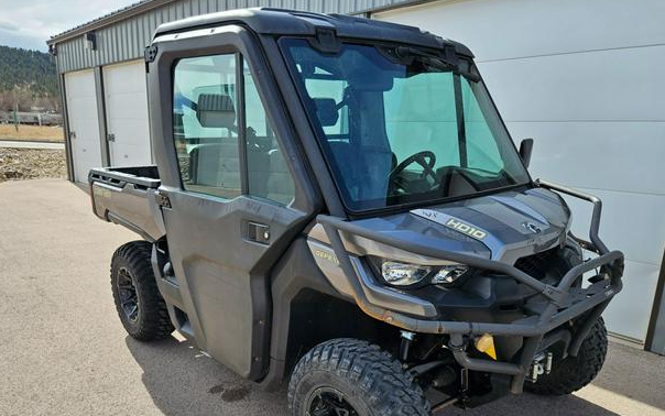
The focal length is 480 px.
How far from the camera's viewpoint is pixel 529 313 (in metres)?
2.05

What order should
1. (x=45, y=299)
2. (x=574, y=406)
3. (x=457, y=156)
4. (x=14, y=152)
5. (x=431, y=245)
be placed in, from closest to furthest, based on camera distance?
(x=431, y=245) → (x=457, y=156) → (x=574, y=406) → (x=45, y=299) → (x=14, y=152)

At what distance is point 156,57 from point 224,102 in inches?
26.0

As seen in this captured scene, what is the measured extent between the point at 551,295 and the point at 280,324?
4.13 feet

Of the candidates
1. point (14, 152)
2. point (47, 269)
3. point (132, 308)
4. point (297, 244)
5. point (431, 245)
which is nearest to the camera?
point (431, 245)

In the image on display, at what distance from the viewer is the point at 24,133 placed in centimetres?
4248

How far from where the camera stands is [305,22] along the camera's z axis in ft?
7.70

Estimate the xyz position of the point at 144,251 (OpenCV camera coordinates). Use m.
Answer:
(-1.53, 0.35, 3.93)

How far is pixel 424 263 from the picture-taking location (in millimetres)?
1905

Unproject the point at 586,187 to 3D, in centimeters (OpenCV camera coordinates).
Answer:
(225, -18, 429)

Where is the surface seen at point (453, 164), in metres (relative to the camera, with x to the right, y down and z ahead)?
(0.65, -0.24, 2.62)

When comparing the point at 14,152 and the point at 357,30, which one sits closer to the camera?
the point at 357,30

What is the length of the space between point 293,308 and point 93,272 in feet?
14.0

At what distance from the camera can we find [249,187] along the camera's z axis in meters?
2.47

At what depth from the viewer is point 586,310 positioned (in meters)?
2.24

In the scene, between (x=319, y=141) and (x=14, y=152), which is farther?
(x=14, y=152)

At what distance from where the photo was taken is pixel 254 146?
7.98 feet

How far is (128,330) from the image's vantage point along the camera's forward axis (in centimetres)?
402

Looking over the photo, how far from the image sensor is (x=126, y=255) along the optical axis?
3921 millimetres

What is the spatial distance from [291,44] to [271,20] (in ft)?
0.48

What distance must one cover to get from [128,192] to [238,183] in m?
1.62

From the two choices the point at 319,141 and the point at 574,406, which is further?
the point at 574,406

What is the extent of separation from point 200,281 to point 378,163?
4.31 ft
